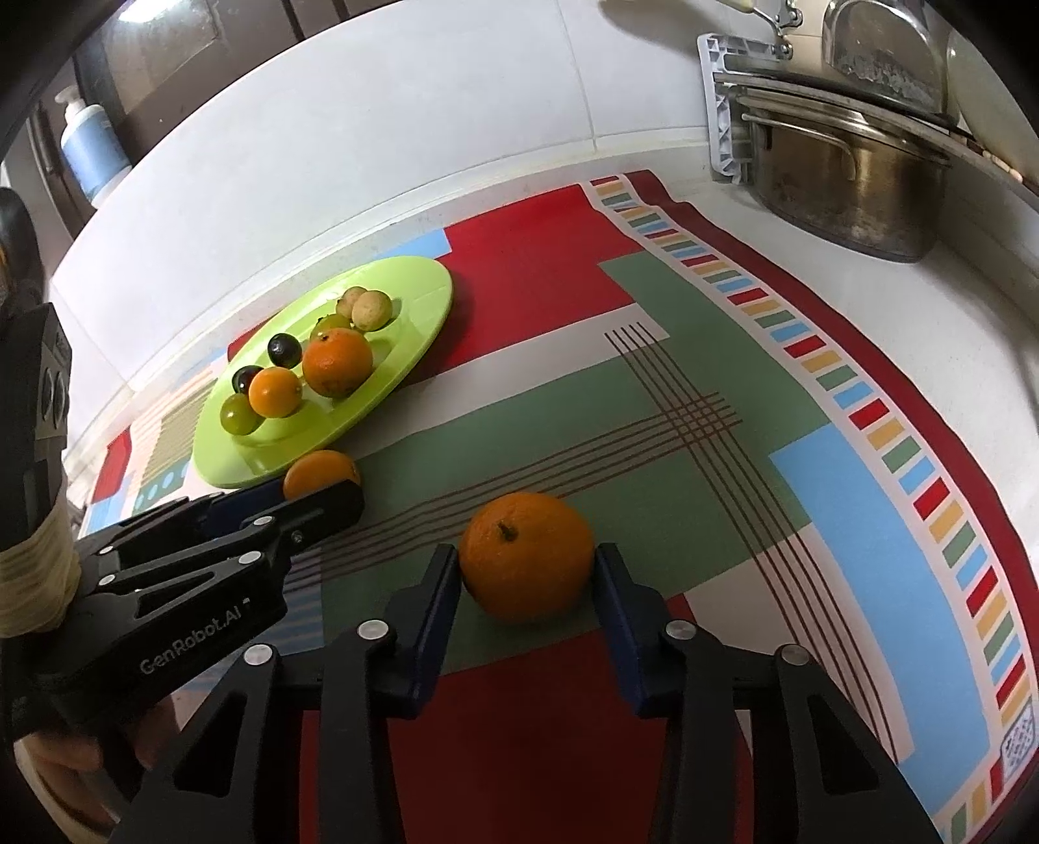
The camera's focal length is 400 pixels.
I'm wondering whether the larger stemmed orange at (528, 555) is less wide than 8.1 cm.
Yes.
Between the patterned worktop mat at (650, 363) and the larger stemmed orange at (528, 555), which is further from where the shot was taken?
The patterned worktop mat.
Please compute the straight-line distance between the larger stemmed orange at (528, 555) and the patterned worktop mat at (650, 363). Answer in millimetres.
115 mm.
